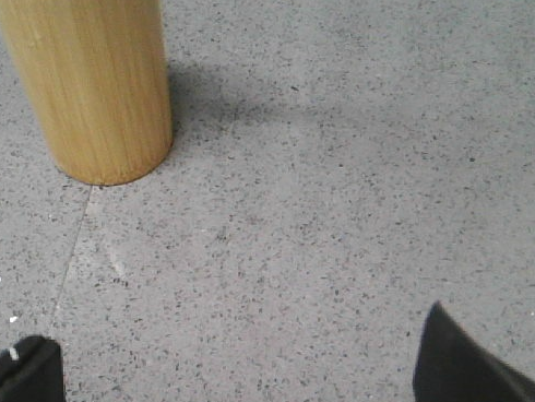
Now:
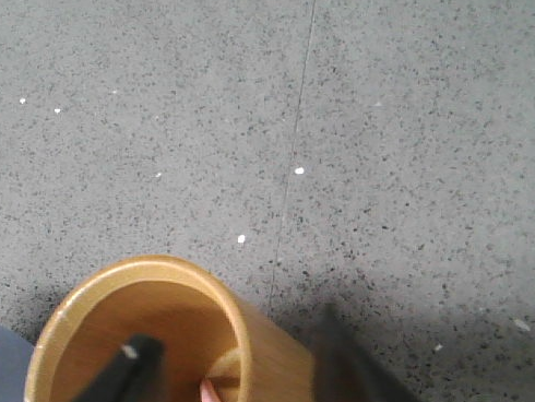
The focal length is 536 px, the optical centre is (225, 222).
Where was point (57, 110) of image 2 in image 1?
out of view
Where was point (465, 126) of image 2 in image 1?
out of view
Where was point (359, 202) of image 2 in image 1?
[195, 26]
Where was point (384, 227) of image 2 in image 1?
[211, 40]
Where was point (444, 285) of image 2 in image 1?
[249, 70]
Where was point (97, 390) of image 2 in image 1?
on the gripper
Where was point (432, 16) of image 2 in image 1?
out of view
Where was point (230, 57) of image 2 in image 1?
out of view
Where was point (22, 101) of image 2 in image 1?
out of view
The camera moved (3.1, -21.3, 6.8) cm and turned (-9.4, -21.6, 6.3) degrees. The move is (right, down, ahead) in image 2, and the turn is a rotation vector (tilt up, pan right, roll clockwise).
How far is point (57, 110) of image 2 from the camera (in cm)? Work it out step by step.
Same point in image 1: out of view, so can't triangulate
Estimated depth ≈ 44.4 cm
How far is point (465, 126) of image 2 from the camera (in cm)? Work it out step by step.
Same point in image 1: out of view, so can't triangulate
Estimated depth ≈ 30.3 cm
